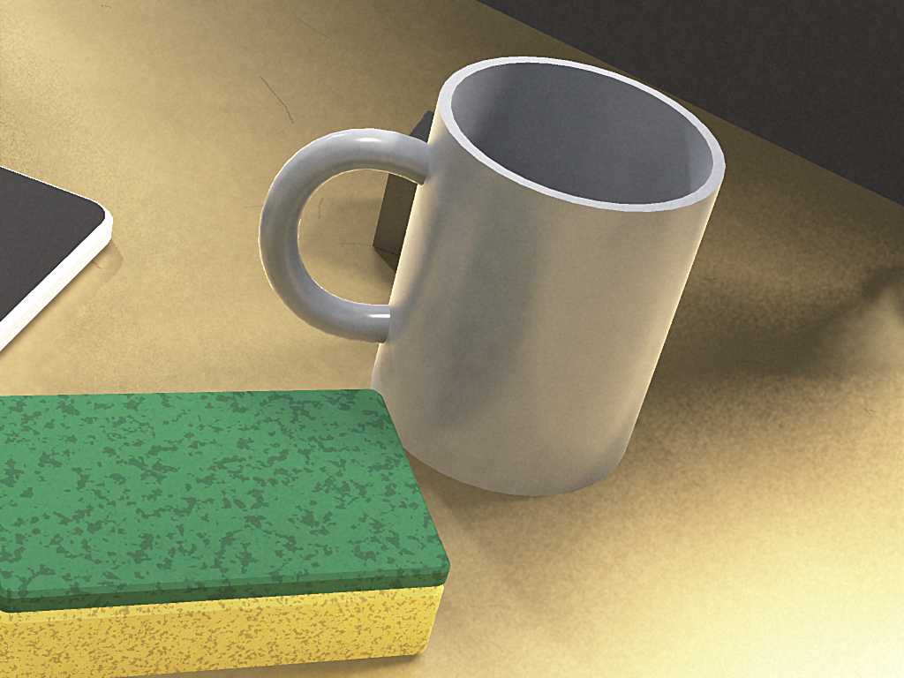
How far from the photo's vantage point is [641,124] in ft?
1.471

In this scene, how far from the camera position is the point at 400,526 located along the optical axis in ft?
1.246

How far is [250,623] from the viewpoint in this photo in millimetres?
365

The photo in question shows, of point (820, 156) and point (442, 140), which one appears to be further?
point (820, 156)

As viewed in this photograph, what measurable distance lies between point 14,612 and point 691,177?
0.647ft

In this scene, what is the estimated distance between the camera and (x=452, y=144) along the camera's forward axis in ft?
1.326

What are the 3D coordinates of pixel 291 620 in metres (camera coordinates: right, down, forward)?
(-0.034, 0.059, 0.368)

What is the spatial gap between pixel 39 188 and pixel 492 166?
0.157 metres

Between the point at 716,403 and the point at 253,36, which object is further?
the point at 253,36

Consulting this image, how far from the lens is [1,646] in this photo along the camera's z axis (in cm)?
34.8

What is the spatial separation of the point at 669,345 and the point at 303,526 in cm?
17.2

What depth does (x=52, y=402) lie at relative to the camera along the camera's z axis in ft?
1.273

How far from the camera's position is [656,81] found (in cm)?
80.6

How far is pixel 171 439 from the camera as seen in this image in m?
0.387

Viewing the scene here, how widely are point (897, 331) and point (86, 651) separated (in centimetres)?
29.3

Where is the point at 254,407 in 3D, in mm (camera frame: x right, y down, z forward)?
(-45, 16, 402)

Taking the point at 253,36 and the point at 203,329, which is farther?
the point at 253,36
